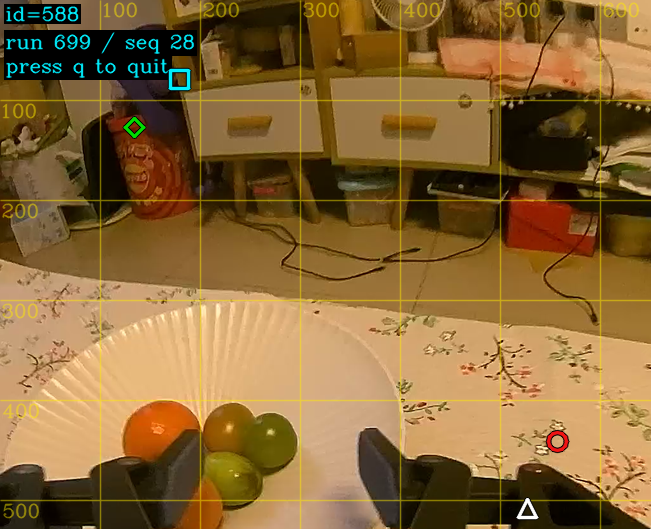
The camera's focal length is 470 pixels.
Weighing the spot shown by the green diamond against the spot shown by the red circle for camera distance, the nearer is the spot shown by the red circle.
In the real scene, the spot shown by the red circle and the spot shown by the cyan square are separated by 120.1 centimeters, point to point.
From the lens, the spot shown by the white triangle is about 6.9 centimeters away.
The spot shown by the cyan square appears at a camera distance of 114.5 centimeters.
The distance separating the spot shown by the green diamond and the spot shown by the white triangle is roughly 143.5 centimeters.
